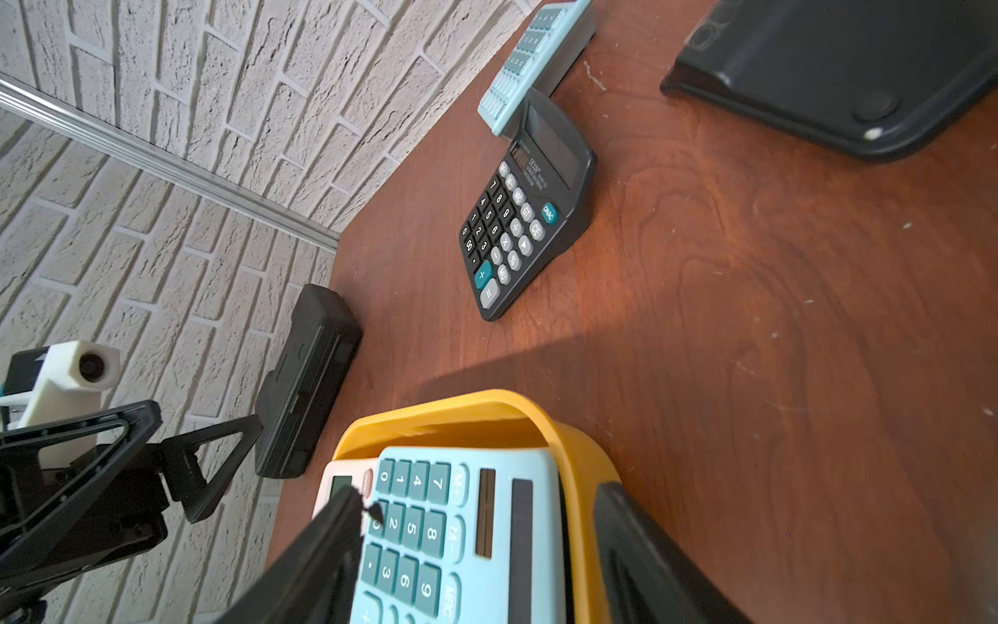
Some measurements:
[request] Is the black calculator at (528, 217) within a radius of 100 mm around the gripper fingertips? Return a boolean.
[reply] False
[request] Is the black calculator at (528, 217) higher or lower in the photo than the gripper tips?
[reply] Higher
